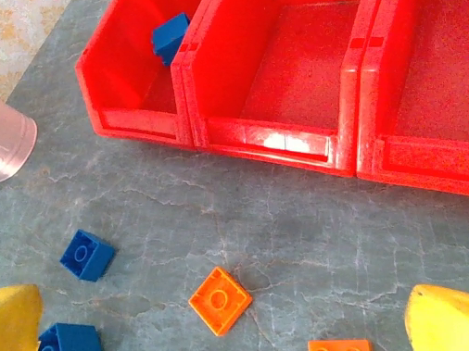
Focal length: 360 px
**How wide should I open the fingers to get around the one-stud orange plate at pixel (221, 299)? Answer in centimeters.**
about 3.3cm

